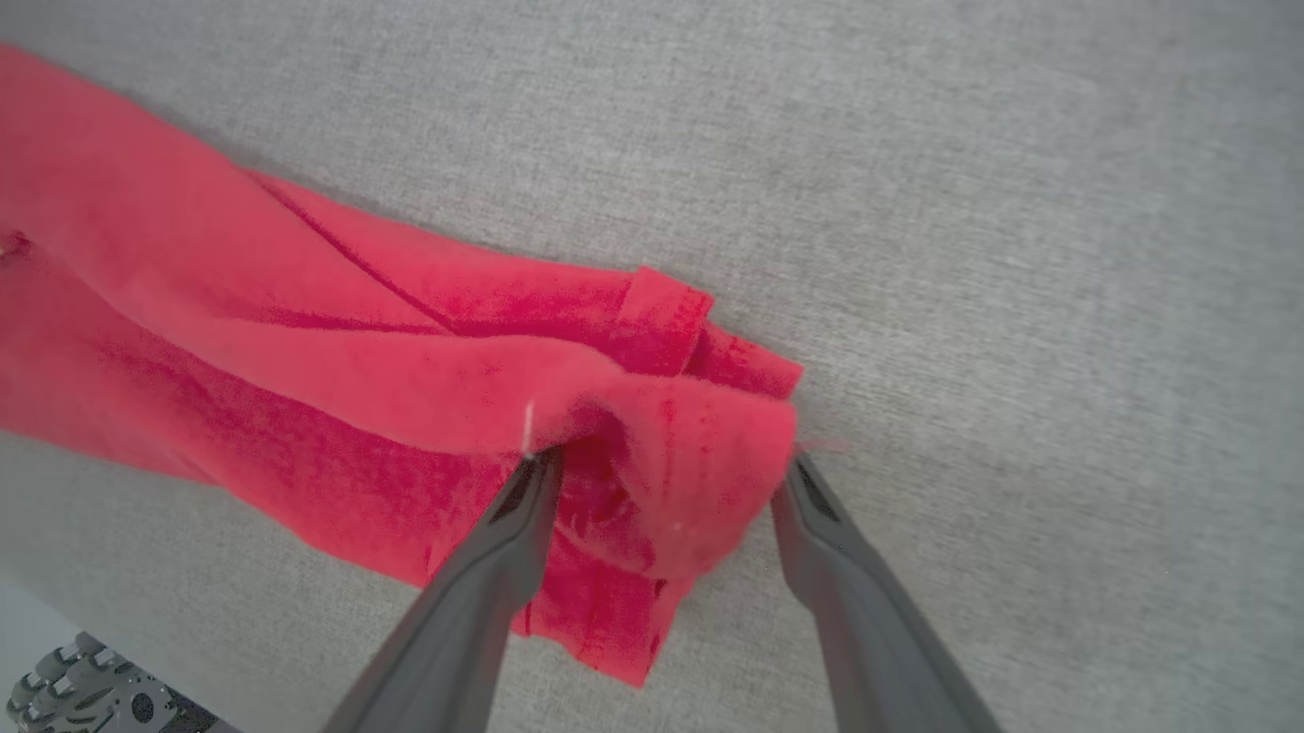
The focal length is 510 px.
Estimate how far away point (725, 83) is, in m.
0.143
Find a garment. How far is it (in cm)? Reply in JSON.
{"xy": [273, 347], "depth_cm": 13.1}
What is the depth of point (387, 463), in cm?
13.6
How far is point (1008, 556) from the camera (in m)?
0.123
